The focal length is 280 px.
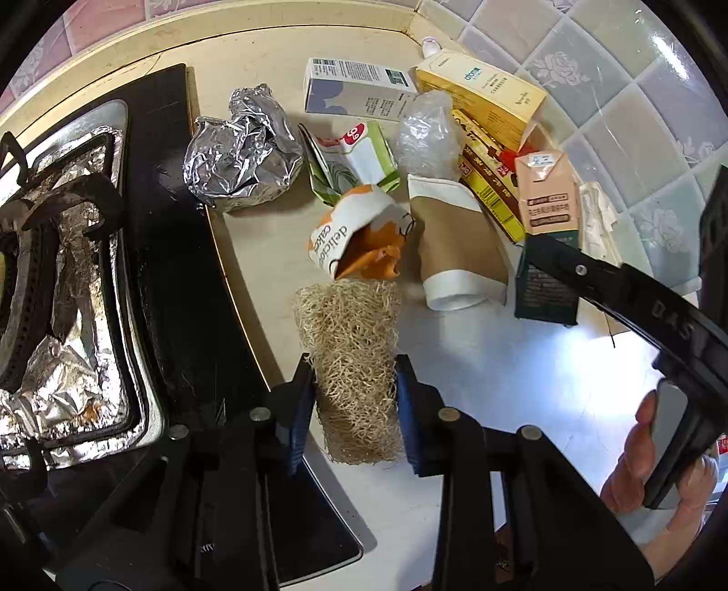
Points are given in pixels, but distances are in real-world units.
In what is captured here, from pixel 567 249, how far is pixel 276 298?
152 millimetres

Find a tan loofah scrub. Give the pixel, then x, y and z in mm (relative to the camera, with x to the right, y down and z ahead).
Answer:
(351, 318), at (-2, 12, 111)

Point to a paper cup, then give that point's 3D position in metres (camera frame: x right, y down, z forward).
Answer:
(455, 241), at (0.055, -0.026, 0.150)

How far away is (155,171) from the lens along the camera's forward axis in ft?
0.457

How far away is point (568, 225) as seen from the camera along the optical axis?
0.122m

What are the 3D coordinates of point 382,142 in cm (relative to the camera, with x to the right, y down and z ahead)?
(1.5, -8.8, 15.4)

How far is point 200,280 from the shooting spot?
133 mm

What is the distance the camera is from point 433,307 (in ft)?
0.556

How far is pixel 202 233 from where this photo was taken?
0.463ft

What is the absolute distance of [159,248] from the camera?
0.129 metres

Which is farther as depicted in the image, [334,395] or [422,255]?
[422,255]

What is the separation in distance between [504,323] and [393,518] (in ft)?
0.504

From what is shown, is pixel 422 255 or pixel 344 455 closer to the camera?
pixel 344 455

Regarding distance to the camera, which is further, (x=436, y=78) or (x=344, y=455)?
(x=436, y=78)

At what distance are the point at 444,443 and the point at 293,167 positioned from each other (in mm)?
150

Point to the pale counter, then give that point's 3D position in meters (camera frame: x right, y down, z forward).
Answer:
(501, 364), at (0.102, 0.054, 0.176)

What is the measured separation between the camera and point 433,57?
201 millimetres

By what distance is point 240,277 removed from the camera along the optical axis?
14.4 cm

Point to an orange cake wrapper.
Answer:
(360,232)

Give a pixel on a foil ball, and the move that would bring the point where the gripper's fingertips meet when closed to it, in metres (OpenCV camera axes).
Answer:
[241,155], offset (-0.063, -0.107, 0.002)

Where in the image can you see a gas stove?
[59, 273]

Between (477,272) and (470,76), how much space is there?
0.192 meters

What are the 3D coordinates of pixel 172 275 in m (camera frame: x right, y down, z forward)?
(-0.099, -0.007, 0.128)
